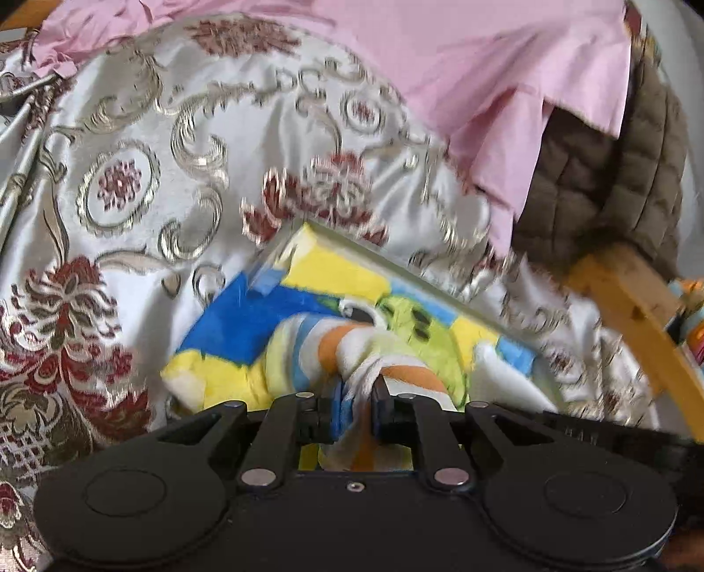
The range from the camera to the brown quilted jacket at <607, 194> is 48.2 cm.
The direct distance between the brown quilted jacket at <607, 194> and the tray at <383, 260> works out to 51.1 cm.
The camera sees the soft striped cloth at <308, 352> at a depth of 16.8 cm.
Of the patterned satin bedspread at <132, 198> and the tray at <383, 260>, the one nearer the lens is the patterned satin bedspread.
Point <436, 238> appears at a camera distance of 39.1 cm.
The distance from the camera to point <289, 115> is 29.6 cm.
The camera is separated from point <201, 107> by 23.9 cm.
The distance between the lens and point <383, 127> is 36.9 cm.
